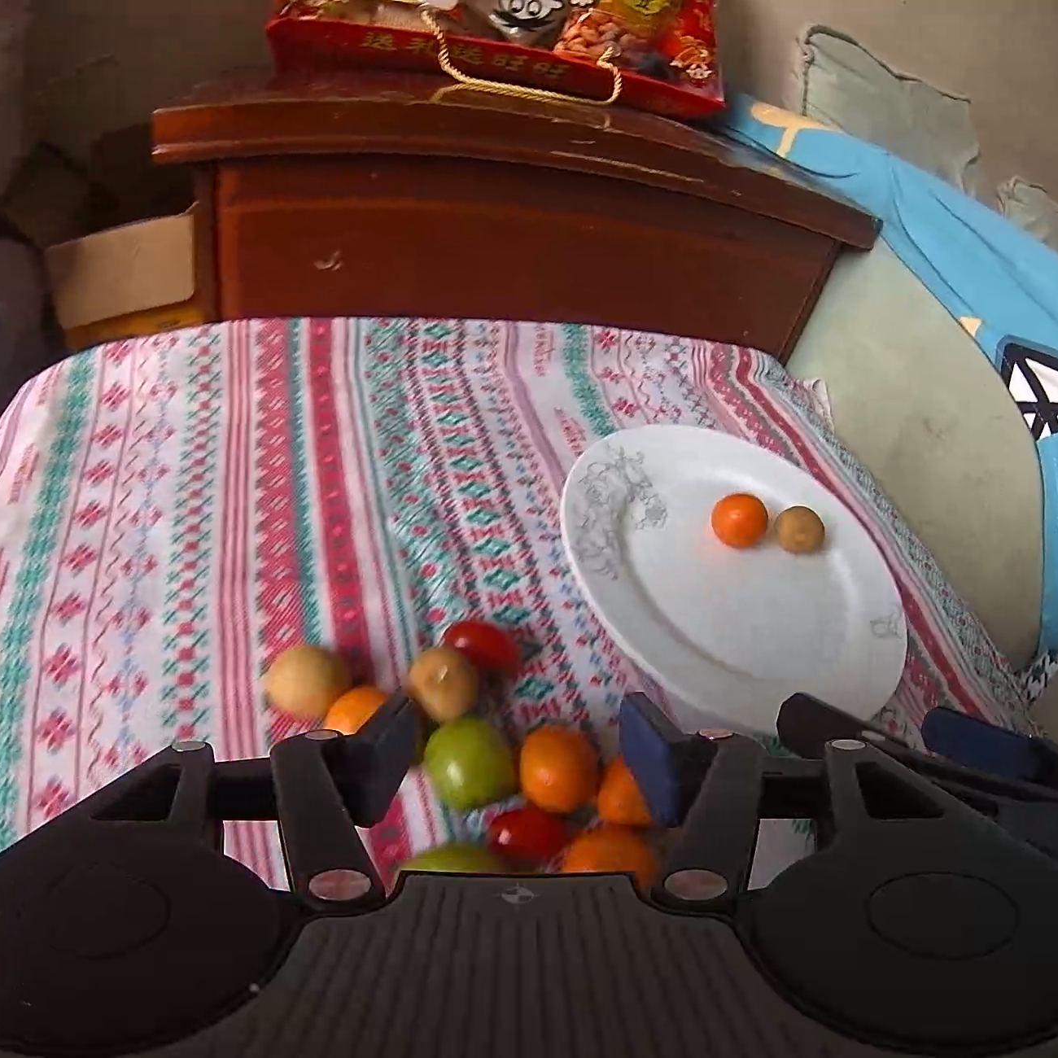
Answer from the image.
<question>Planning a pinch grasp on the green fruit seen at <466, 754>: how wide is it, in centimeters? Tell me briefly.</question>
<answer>2.9 centimeters wide.</answer>
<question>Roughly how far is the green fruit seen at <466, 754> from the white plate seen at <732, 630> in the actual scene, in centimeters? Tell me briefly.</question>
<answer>About 14.8 centimeters, straight-line.</answer>
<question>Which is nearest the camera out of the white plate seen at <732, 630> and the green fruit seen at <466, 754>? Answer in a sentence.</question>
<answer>That's the green fruit.</answer>
